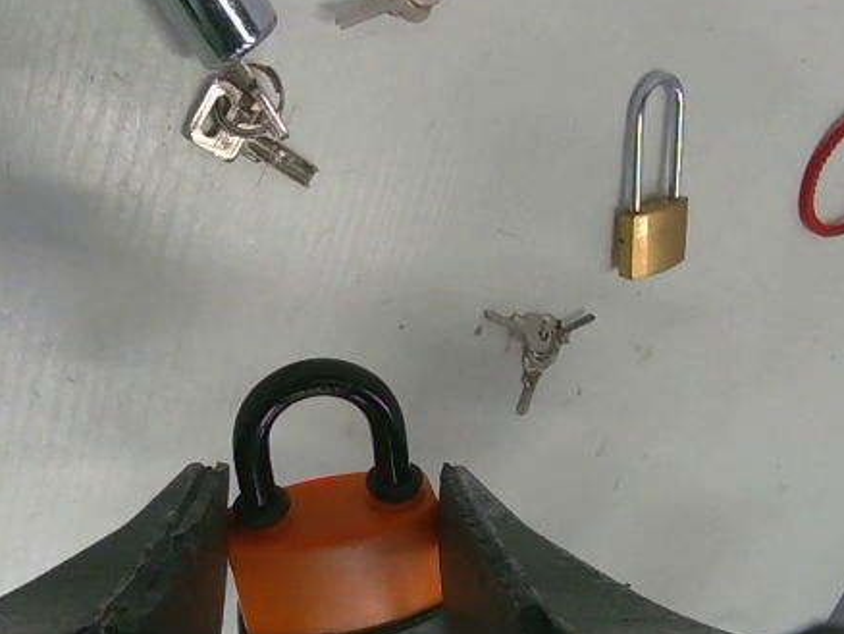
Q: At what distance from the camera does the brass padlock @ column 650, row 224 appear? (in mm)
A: About 284 millimeters
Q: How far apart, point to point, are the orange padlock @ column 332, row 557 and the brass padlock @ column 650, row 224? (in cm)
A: About 20.8 centimeters
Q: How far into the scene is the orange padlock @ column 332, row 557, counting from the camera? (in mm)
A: About 141 millimeters
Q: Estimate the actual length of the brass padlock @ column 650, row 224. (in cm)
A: About 7.4 centimeters
